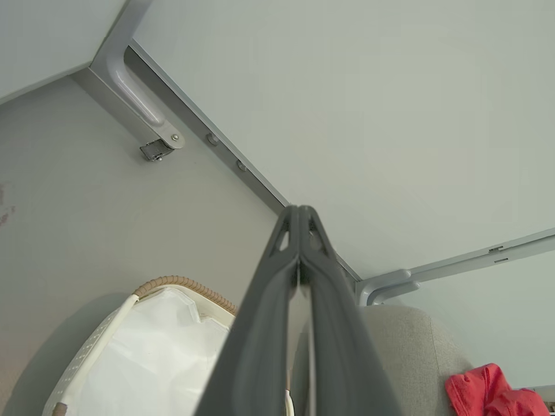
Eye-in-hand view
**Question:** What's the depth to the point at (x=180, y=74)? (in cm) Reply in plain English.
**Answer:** Somewhere near 60.5 cm.

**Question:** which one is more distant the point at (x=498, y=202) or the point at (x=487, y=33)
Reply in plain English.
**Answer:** It's the point at (x=498, y=202).

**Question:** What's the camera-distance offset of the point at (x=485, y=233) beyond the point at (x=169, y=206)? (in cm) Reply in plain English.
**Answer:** Just about 10.8 cm.

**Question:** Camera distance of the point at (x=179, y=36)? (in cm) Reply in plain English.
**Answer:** Approximately 55.1 cm.

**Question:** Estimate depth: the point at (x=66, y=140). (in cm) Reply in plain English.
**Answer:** Its depth is about 49.0 cm.

